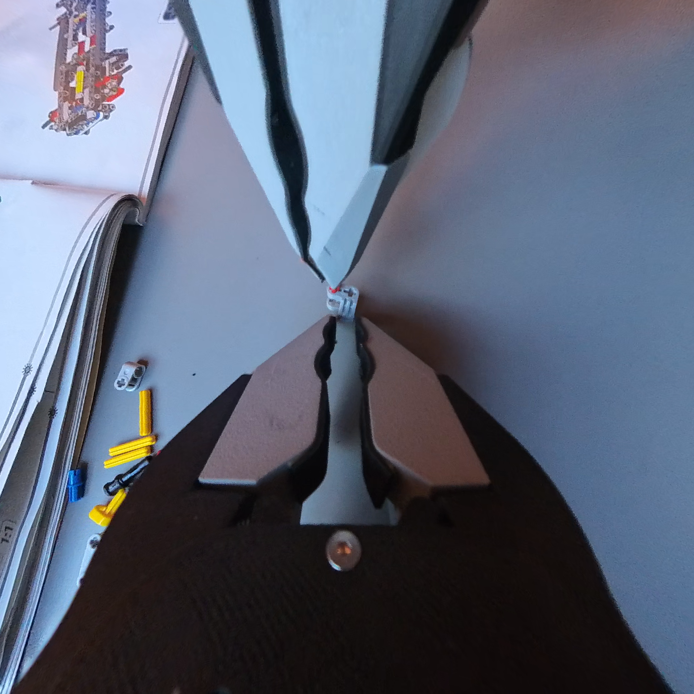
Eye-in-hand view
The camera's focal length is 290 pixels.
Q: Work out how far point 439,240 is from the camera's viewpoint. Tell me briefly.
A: Somewhere near 16 centimetres.
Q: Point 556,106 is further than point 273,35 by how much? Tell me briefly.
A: Looks like 10 centimetres.
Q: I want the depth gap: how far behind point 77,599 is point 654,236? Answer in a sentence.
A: It's 10 centimetres deeper.
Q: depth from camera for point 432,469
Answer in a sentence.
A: It's 7 centimetres away.
